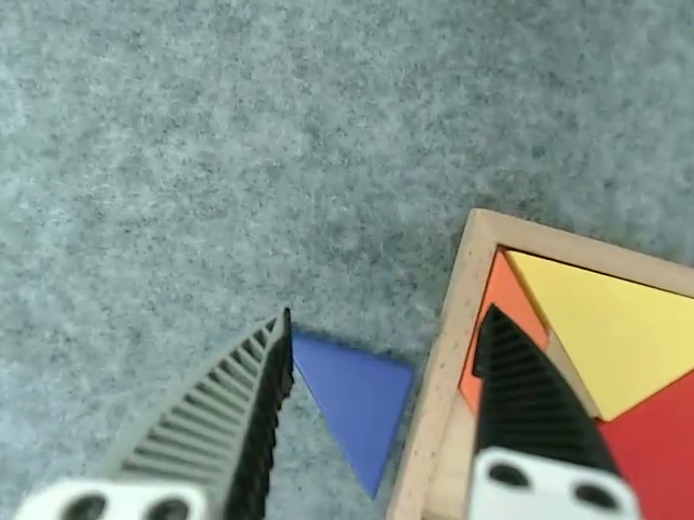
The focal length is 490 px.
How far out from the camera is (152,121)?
0.162 meters

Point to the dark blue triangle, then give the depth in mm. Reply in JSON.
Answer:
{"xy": [352, 395], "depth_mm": 164}

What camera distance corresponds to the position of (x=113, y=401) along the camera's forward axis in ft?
0.535

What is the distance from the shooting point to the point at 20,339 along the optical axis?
0.162 m

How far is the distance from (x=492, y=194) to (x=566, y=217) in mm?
27

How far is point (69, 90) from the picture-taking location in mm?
161

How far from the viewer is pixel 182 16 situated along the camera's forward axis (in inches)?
6.37

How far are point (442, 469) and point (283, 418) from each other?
0.057 metres

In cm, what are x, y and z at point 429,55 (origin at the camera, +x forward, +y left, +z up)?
(16.4, -2.8, 6.8)

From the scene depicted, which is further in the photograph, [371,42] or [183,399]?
[371,42]

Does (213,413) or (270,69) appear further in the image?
(270,69)

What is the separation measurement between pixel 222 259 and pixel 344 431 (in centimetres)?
7.1

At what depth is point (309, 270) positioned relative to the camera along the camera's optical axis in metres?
0.164

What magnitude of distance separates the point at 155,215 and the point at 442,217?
0.313 ft

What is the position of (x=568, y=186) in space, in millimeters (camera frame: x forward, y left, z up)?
(168, -76, 25)

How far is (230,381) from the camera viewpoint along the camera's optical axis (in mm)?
97

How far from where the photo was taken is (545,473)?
0.249 ft
